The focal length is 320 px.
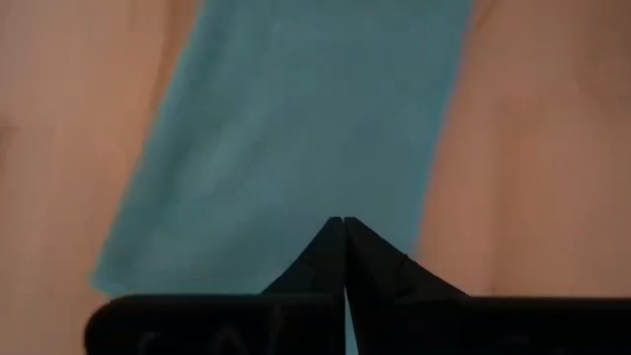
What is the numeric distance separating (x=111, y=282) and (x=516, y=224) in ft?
0.630

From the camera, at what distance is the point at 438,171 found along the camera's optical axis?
6.15 inches

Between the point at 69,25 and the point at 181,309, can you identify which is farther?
the point at 69,25

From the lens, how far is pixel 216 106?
154mm

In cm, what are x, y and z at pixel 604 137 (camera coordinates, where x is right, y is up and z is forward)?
(14.6, 2.2, 16.1)

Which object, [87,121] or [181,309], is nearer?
[181,309]

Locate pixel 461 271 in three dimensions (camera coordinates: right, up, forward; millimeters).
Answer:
(68, -43, 151)

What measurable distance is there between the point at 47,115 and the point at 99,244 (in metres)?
0.067

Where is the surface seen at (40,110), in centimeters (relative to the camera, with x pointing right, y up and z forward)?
(-13.4, 3.4, 15.2)

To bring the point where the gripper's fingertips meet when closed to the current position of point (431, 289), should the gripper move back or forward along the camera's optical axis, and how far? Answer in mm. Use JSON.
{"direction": "back", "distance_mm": 49}

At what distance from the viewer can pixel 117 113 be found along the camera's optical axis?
0.153 meters

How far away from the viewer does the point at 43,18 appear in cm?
15.8

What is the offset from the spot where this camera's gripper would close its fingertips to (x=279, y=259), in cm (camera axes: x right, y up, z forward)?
(-2.8, -1.7, 3.8)

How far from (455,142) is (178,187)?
0.136m

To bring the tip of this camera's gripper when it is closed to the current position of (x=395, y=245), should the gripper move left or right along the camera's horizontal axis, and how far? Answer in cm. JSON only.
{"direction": "right", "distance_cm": 2.7}

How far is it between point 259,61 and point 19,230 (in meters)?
0.136

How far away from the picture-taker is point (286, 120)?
15.6 cm

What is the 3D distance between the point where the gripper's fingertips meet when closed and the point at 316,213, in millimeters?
43

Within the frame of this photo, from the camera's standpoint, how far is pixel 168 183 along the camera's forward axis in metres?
0.149

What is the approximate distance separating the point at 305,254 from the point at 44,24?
183 mm

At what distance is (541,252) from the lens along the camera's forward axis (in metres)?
0.153

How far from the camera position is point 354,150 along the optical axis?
0.511 ft

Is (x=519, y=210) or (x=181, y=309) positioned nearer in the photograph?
(x=181, y=309)

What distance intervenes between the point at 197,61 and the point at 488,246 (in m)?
0.167

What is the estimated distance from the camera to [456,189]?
0.510ft
